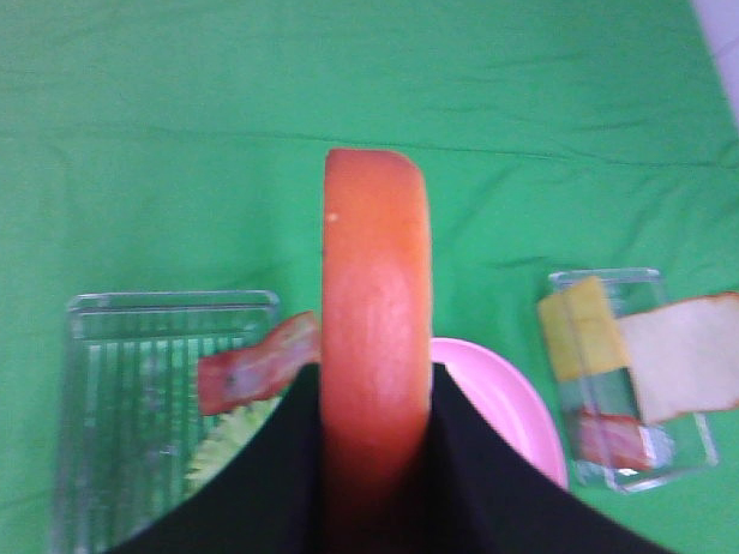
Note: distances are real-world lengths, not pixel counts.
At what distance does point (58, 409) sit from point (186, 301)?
10.4cm

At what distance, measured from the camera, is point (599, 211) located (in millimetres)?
683

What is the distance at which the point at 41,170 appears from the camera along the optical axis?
1.435ft

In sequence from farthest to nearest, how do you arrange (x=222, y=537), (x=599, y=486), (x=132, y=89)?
(x=599, y=486) → (x=132, y=89) → (x=222, y=537)

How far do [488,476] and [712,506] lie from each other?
0.645 meters

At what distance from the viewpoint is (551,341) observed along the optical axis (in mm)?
572

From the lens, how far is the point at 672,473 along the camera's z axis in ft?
1.788

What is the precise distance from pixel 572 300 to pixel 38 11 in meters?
0.518

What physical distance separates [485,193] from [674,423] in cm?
29.5

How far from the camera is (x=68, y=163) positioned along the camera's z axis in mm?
448

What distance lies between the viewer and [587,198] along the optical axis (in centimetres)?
68.3

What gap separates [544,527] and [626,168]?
2.459 ft

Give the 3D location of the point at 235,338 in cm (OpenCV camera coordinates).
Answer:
(-10.2, 4.7, 45.4)

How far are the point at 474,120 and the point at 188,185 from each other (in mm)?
328

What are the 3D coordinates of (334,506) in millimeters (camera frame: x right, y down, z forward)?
(-5, 35, 92)

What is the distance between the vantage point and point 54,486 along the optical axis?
375 millimetres

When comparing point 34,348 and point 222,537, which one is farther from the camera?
point 34,348

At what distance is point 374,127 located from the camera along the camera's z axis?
0.587m

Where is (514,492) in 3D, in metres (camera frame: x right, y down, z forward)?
(0.018, 0.026, 0.075)

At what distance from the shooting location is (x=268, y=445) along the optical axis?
3.41 inches

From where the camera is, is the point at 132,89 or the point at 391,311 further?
the point at 132,89

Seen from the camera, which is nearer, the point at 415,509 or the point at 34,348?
the point at 415,509

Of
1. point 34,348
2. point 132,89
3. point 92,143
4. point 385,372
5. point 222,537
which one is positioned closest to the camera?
point 222,537
